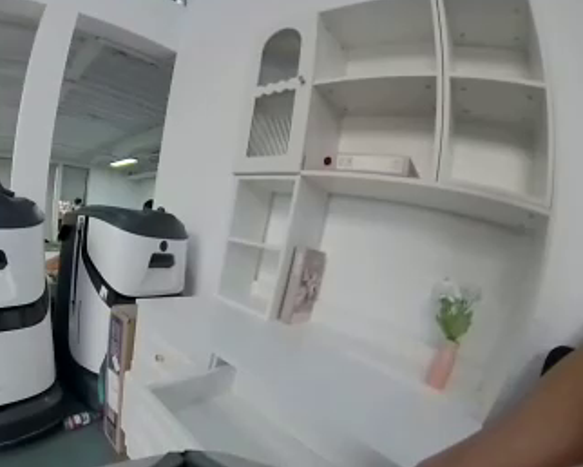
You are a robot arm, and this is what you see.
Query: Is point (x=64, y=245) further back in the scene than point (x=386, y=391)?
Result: Yes
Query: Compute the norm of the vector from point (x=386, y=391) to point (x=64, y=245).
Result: 160.0 centimeters
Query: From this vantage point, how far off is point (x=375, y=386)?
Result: 63.2 centimeters
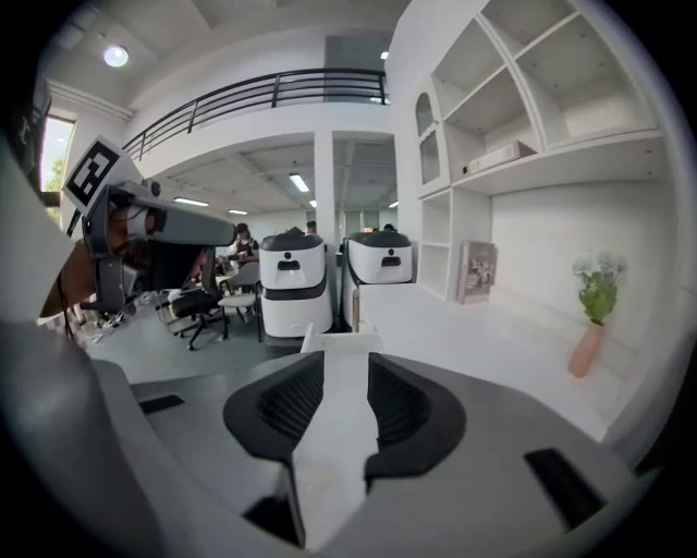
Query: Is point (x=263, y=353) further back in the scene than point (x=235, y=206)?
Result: No
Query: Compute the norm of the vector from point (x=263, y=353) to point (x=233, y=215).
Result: 462.8 centimeters
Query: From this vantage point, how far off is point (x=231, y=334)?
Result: 173.6 centimeters
